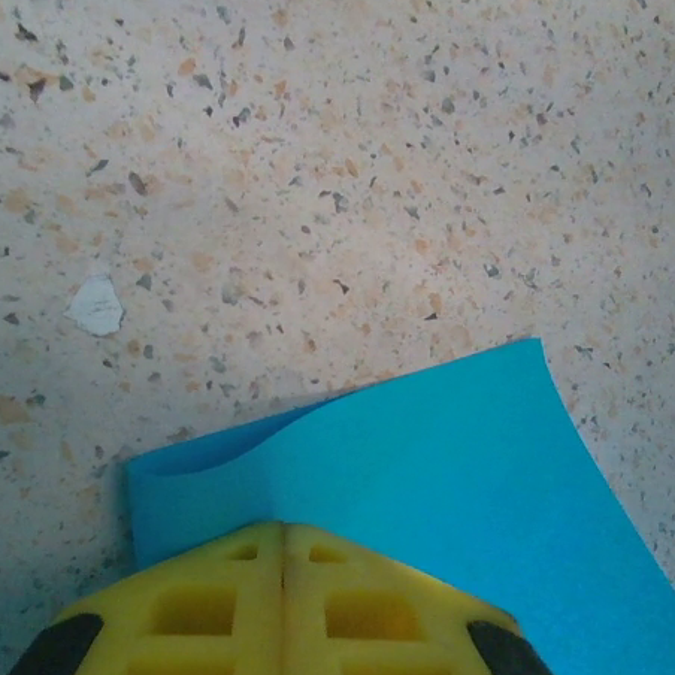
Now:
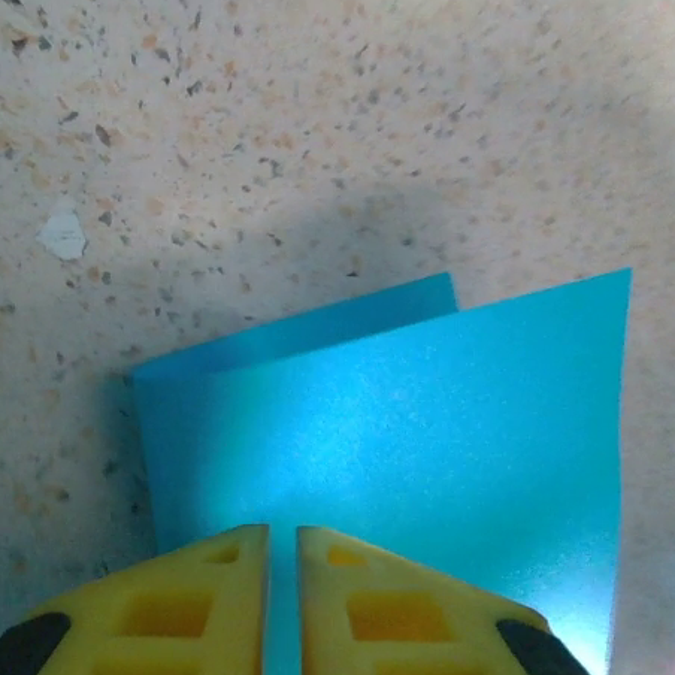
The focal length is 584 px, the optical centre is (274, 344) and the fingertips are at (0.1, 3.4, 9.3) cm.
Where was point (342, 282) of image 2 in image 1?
[420, 328]
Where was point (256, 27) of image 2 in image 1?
[309, 37]
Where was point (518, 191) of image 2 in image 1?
[617, 199]
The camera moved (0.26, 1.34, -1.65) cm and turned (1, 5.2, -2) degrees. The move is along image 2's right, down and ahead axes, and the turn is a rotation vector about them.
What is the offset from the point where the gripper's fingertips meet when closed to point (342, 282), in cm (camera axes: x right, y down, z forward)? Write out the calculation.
In image 1: (420, 328)
Lens distortion: small
Corrected for the turn = (420, 328) rotated by (-1, -5.2, 2) degrees = (365, 342)
Disparity in y = 342 - 282 = 60 px
Pixels from centre = 342 - 344 = -2 px
Depth = (focal length * move down - pixels from centre * move ahead) / disparity = (584 * 1.34 - (-2) * (-1.65)) / 60 = (782.56 - 3.3) / 60 = 779.26 / 60 = 13.0 cm
Right of the camera = (x - centre x) * depth / focal length = (342 - 274) * 13.0 / 584 = 1.5 cm
Down from the camera = (y - centre y) * depth / focal length = (282 - 344) * 13.0 / 584 = -1.4 cm
From the fingertips = (right, down, depth) - fingertips = (1.5, -1.4, 13.0) - (0.1, 3.4, 9.3) = (1.4, -4.8, 3.7) cm
Between the fingers? no
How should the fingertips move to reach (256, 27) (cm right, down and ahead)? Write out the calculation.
In image 1: (309, 37)
Lens distortion: small
Corrected for the turn = (309, 37) rotated by (-1, -5.2, 2) degrees = (266, 51)
Disparity in y = 51 - 27 = 24 px
Pixels from centre = 51 - 344 = -293 px
Depth = (focal length * move down - pixels from centre * move ahead) / disparity = (584 * 1.34 - (-293) * (-1.65)) / 24 = (782.56 - 483.45) / 24 = 299.11 / 24 = 12.5 cm
Right of the camera = (x - centre x) * depth / focal length = (256 - 274) * 12.5 / 584 = -0.4 cm
Down from the camera = (y - centre y) * depth / focal length = (27 - 344) * 12.5 / 584 = -6.8 cm
From the fingertips = (right, down, depth) - fingertips = (-0.4, -6.8, 12.5) - (0.1, 3.4, 9.3) = (-0.5, -10.2, 3.2) cm
Between the fingers? no
